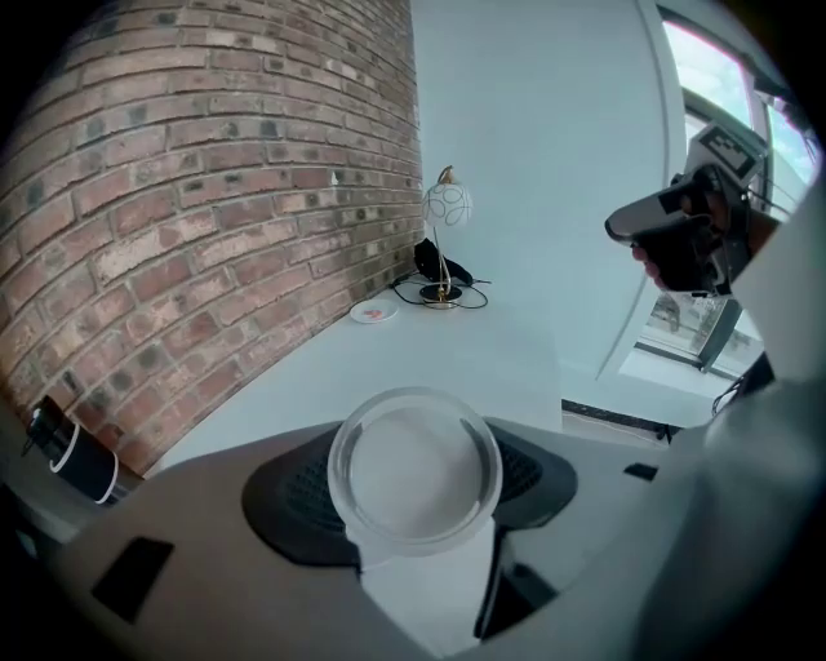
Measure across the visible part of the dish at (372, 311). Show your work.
Physical span ≈ 14.8 cm
Opposite edges: (350, 311), (396, 311)
Span in the image = 396 - 350 = 46 px
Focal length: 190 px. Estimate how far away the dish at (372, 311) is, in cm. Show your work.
Depth = focal length × physical span / span in the image = 190 × 14.8 / 46 = 61.1 cm
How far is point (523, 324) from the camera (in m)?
0.52
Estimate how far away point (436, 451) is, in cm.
9.2
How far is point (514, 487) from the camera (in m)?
0.07
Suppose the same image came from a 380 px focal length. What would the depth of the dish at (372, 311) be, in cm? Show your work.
Depth = focal length × physical span / span in the image = 380 × 14.8 / 46 = 122.3 cm
